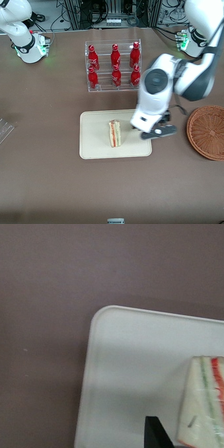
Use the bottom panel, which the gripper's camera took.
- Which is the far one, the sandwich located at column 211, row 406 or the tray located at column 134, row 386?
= tray
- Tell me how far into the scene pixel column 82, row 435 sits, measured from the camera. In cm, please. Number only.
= 41.9
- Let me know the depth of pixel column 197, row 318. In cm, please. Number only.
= 39.7
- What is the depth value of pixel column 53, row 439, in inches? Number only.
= 16.7
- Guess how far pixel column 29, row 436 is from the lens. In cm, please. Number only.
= 42.3
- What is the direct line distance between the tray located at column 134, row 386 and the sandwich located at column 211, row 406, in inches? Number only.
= 4.5
